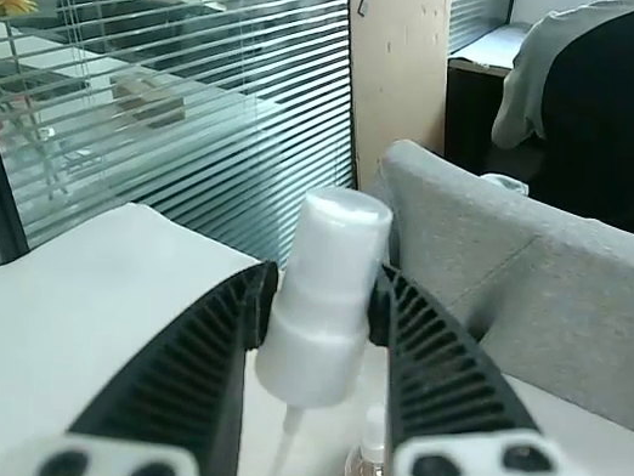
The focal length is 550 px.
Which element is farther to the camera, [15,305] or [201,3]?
[201,3]

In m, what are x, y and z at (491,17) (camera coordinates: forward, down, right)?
(2.142, -0.880, 0.696)

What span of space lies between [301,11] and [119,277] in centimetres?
77.3

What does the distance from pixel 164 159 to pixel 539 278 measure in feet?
2.558

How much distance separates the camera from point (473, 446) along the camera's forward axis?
0.082 metres

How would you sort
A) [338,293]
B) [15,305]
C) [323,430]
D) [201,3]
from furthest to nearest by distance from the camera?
1. [201,3]
2. [15,305]
3. [323,430]
4. [338,293]

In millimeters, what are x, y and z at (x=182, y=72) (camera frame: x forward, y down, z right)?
(1050, -317, -256)

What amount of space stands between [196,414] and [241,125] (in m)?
1.174

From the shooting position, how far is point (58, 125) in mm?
888

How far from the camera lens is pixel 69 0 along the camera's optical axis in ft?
2.754

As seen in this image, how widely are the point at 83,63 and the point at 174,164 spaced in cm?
27.0

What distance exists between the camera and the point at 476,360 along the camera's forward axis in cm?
10.3

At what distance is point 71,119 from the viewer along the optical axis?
903 mm

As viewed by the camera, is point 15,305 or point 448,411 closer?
point 448,411

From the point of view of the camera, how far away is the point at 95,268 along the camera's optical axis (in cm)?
82.9

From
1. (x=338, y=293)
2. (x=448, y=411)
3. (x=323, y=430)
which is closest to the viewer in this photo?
(x=448, y=411)

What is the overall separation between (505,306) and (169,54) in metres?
0.766

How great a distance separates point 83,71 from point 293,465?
27.71 inches

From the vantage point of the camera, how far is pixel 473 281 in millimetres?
578

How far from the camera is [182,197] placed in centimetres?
115.1

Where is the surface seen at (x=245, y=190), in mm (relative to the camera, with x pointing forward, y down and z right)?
(1298, -114, -168)

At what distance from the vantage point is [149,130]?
103.4 cm
